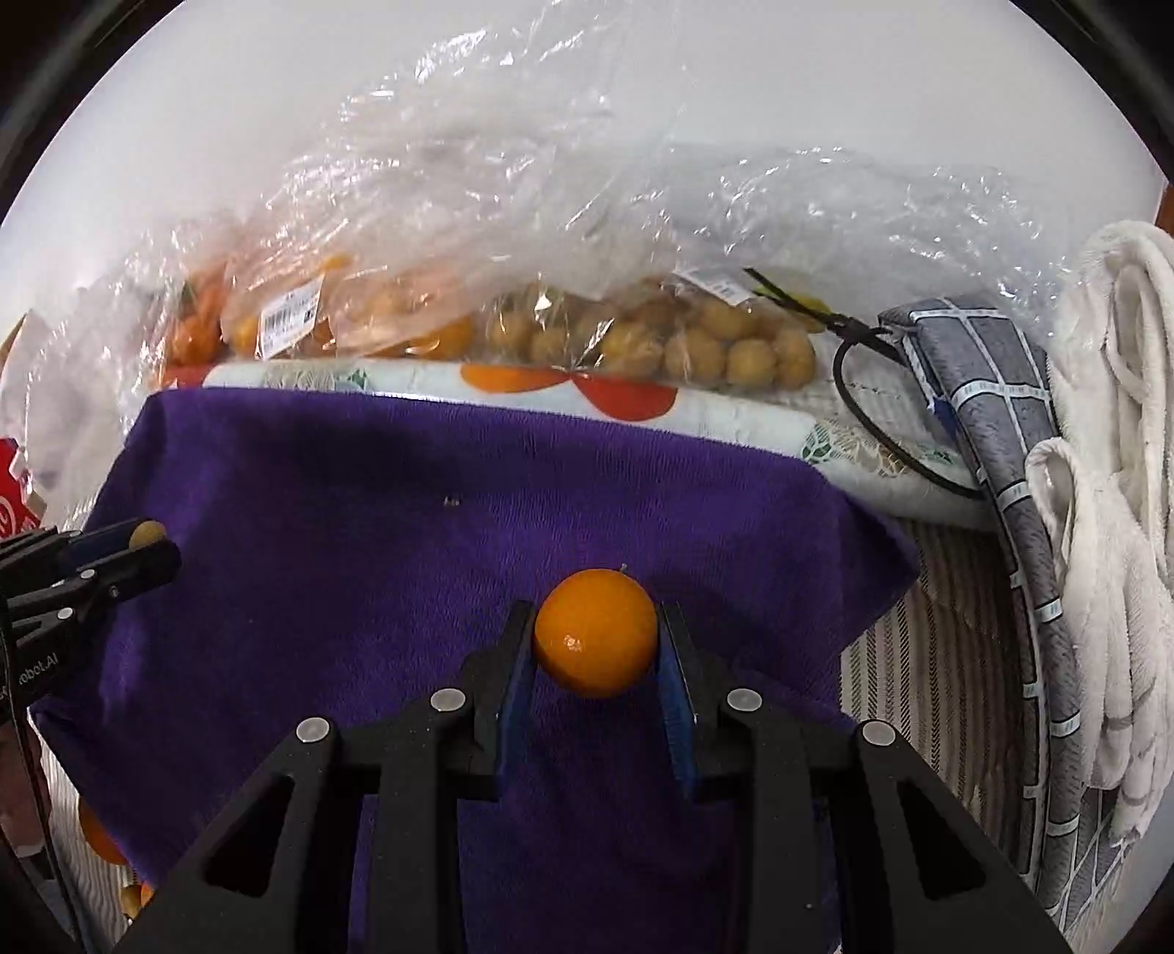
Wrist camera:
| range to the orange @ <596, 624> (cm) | 10.0 |
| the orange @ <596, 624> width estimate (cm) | 2.9 |
